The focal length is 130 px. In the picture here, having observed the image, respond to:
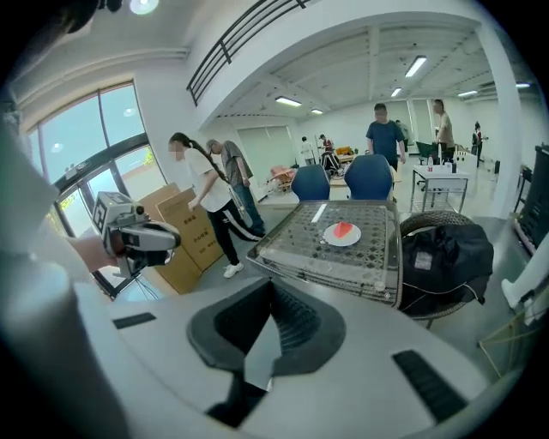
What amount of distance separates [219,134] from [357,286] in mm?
4146

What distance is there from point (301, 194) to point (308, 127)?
619.4cm

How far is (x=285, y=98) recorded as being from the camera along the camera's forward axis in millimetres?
2439

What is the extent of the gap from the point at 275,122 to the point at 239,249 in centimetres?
533.6

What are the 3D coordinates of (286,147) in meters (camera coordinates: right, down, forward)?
(0.606, -3.149, 5.510)

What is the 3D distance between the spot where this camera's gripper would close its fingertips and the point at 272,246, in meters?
0.536

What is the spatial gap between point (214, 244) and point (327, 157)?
2.185 meters

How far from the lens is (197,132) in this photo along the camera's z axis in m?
2.672

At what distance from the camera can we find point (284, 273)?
46.2 centimetres

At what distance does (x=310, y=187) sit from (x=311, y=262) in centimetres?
97.2

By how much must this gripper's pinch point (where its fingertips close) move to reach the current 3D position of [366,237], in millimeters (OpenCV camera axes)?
(390, 39, 357)

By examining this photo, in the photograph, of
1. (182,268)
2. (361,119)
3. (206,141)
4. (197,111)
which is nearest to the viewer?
(182,268)

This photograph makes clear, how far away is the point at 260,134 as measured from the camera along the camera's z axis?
430.8 cm

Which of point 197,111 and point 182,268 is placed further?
point 197,111

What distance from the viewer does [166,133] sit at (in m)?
2.167

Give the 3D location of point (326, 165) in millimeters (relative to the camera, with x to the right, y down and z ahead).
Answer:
(860, -828, 1950)

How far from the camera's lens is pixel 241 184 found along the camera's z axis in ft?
5.671

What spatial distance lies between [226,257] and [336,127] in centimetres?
682.8

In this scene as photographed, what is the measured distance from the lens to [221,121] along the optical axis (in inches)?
121.93

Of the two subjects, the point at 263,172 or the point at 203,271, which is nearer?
the point at 203,271

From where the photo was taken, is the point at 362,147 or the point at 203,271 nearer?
the point at 203,271

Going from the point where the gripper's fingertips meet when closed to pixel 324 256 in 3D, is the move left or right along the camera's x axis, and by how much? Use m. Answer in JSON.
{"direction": "right", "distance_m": 0.205}

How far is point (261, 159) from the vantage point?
14.495ft

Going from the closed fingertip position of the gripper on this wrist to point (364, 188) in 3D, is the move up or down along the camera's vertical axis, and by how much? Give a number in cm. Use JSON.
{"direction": "up", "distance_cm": 30.2}

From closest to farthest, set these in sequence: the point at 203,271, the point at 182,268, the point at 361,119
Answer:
the point at 182,268 < the point at 203,271 < the point at 361,119

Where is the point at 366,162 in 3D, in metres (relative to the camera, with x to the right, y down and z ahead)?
(0.828, -0.474, 0.960)

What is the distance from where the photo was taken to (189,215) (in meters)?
1.485
